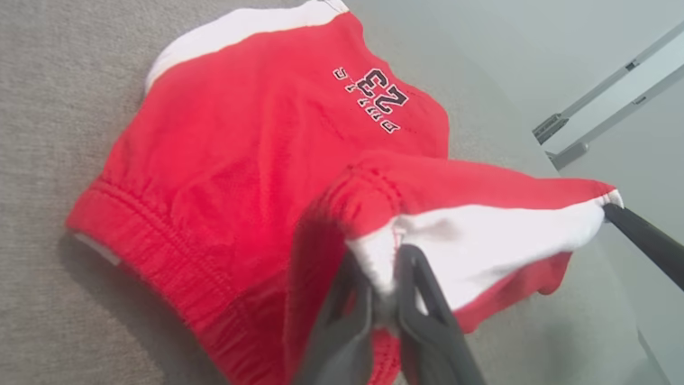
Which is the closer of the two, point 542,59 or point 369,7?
point 369,7

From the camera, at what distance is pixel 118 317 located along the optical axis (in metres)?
0.159

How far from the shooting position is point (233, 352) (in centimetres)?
16.3

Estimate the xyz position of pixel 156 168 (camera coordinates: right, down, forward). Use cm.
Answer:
(-6.8, -0.9, 17.4)

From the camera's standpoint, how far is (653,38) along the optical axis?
121.5 cm

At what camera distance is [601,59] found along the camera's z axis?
1235 millimetres

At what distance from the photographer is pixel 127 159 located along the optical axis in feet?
0.562

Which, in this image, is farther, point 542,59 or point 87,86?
point 542,59

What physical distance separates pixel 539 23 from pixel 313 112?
99.1cm

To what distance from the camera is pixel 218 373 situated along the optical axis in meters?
0.172

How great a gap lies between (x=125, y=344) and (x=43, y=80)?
0.356ft

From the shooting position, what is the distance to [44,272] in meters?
0.152

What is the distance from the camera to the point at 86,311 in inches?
6.08

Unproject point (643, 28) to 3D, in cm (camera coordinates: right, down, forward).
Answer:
(84.6, -46.3, 115.9)

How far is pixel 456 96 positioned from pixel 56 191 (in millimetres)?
402

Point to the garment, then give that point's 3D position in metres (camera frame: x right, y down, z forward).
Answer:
(249, 153), at (-0.041, -0.017, 0.206)

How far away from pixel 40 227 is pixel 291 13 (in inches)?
8.53

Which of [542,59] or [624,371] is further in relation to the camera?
[542,59]
